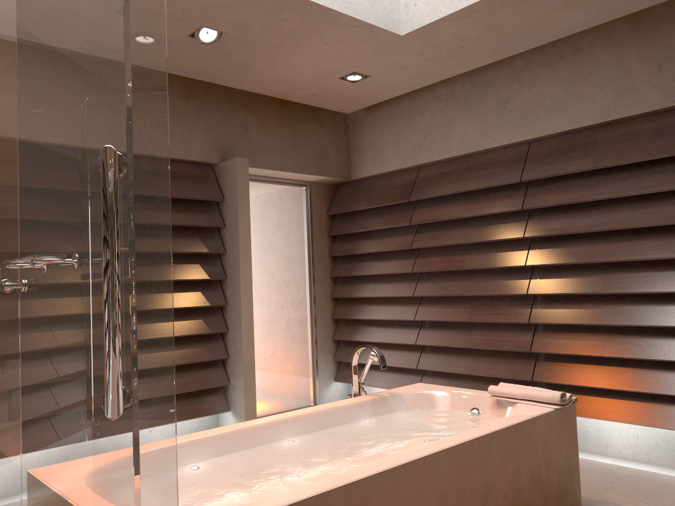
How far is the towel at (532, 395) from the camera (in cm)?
268.4
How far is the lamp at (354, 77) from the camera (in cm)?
406.0
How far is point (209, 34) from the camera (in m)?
3.232
